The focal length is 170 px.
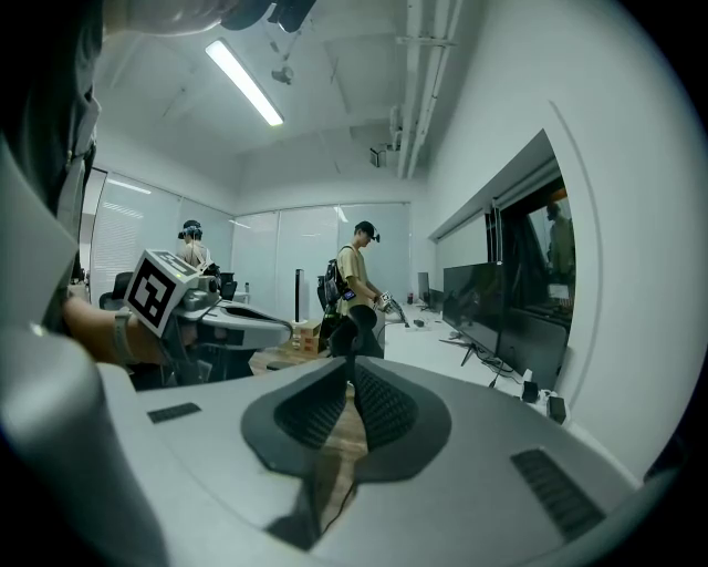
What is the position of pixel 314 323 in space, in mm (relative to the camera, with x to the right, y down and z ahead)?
(-604, 732, 2554)

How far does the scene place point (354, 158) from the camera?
8.598 ft

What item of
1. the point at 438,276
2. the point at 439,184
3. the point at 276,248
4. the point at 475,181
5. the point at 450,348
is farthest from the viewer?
the point at 276,248

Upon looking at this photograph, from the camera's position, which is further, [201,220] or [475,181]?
[201,220]

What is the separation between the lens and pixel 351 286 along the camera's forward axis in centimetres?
150.5

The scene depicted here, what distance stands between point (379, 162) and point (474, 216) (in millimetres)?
1938

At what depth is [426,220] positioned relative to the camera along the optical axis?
2.476 m

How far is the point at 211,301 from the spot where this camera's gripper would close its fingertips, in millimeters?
187

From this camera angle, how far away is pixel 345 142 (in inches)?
102.37

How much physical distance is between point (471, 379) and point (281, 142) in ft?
13.947

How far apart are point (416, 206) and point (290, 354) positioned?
300.9 cm

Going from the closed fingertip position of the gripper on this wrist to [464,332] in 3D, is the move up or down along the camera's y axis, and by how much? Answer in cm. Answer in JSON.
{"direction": "down", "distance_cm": 24.0}

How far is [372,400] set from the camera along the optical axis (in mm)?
83

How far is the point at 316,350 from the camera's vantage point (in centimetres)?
231.3

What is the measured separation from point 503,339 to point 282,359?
7.824 ft

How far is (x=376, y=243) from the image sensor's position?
8.626 ft

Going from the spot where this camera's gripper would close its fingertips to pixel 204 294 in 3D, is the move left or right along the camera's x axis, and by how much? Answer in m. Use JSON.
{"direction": "left", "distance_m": 0.169}

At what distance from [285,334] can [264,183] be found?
378.4 cm

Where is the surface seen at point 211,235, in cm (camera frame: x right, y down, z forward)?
(-273.1, -82.1, 261.7)

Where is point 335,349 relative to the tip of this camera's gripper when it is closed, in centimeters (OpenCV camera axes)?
(-6.2, 23.7, 53.5)

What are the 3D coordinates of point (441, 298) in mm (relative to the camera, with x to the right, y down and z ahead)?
(930, 217, 1615)

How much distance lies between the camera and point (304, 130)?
2199 millimetres

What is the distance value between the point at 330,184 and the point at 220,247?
2508mm

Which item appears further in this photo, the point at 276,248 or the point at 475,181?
the point at 276,248

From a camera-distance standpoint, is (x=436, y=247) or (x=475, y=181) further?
(x=436, y=247)

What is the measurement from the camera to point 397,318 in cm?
154.0

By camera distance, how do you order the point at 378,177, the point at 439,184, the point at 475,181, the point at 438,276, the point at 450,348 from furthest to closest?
the point at 378,177 > the point at 438,276 > the point at 439,184 > the point at 475,181 > the point at 450,348
